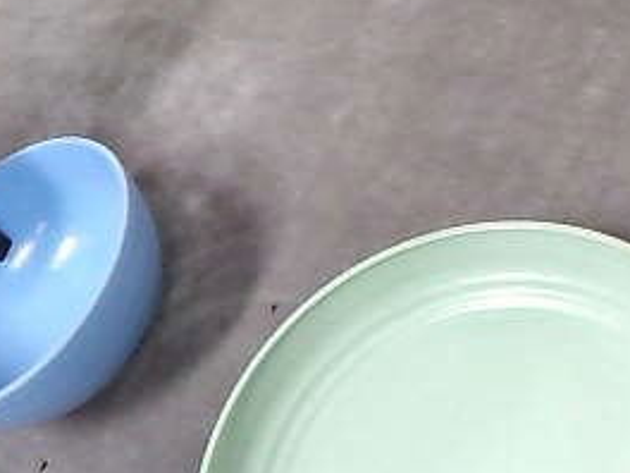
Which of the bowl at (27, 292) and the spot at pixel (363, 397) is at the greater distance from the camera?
The bowl at (27, 292), it's more distant.
